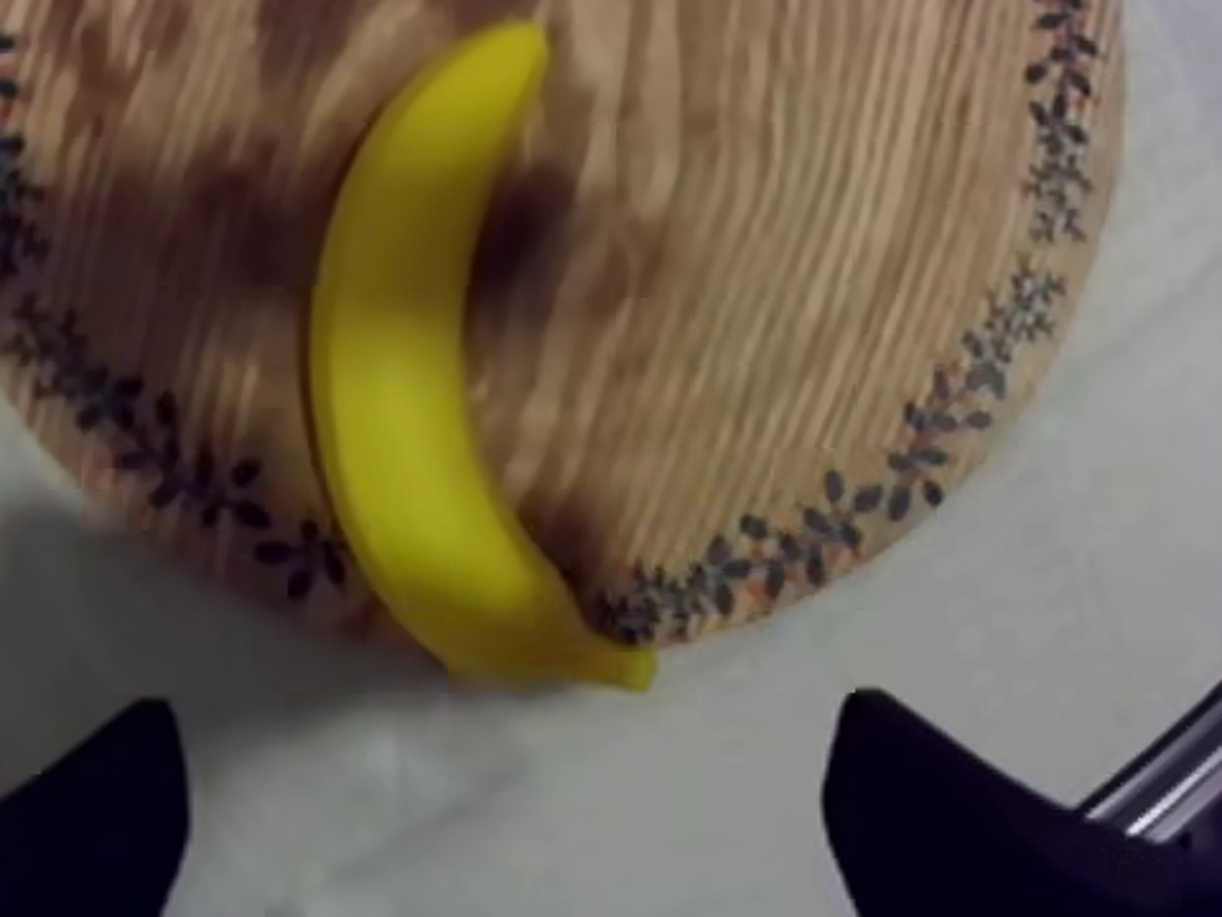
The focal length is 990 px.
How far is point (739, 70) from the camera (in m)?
0.223
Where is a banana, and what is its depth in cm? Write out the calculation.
Position in the image: (408, 419)
Opposite edges: (403, 93), (507, 677)
Span in the image = sqrt((507 - 403)^2 + (677 - 93)^2) = 593 px
True span: about 13.5 cm
Distance = focal length * true span / span in the image = 990 * 13.5 / 593 = 22.5 cm
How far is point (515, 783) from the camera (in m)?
0.268
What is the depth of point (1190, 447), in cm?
25.5
